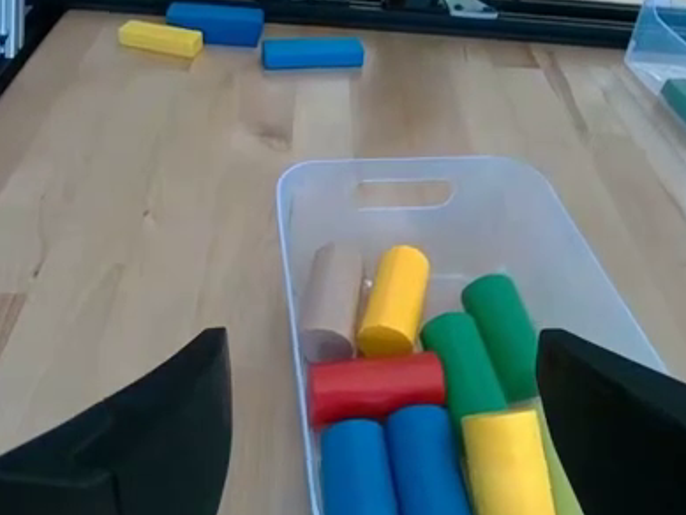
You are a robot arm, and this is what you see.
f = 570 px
Operator: Quick sanity check: the spot at (434, 140) more than 20 centimeters out from the camera? Write 1 for yes and 0 for no.
Robot: 1
Operator: Of the two, the spot at (632, 339) and the spot at (39, 327), which is closest to the camera?
Robot: spot at (632, 339)
Operator: Depth to the spot at (108, 140), please. (in centimeters) Leave out the unit.
Robot: 42.0
Operator: Which object, the spot at (208, 140) or the spot at (334, 371), has more distance to the camera?
Robot: spot at (208, 140)
